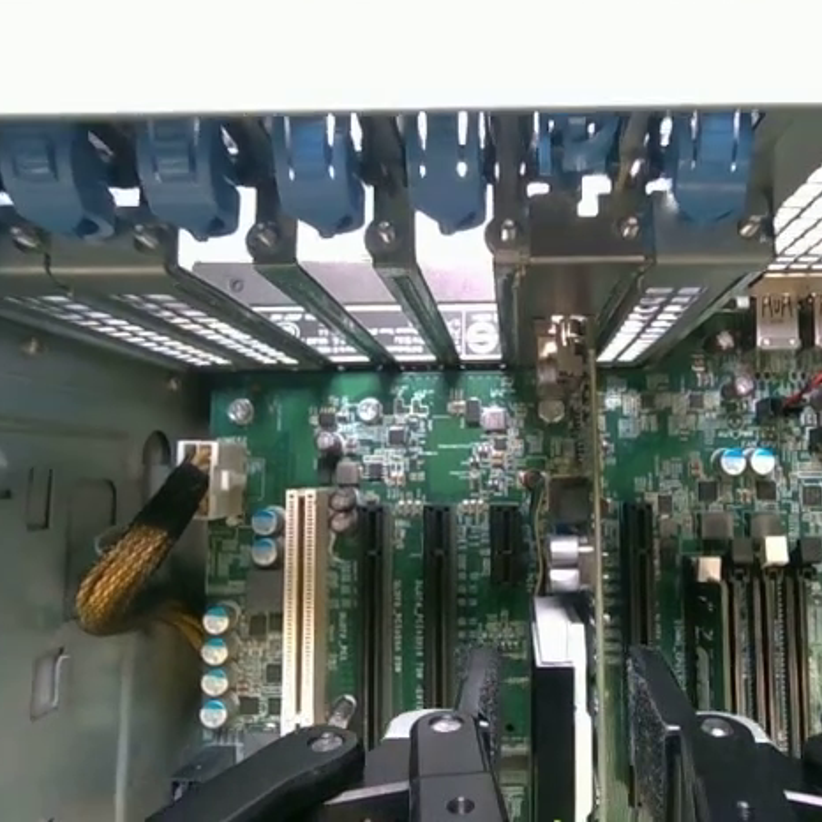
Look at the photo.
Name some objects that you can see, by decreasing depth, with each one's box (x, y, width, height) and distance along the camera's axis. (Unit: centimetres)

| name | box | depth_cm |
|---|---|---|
| white power connector | [176, 439, 71, 81] | 20.7 |
| blue plastic clip | [536, 113, 85, 65] | 10.8 |
| blue plastic clip | [270, 115, 95, 123] | 10.4 |
| blue plastic clip | [136, 118, 104, 122] | 10.3 |
| blue plastic clip | [667, 111, 86, 115] | 10.2 |
| blue plastic clip | [404, 113, 83, 122] | 10.2 |

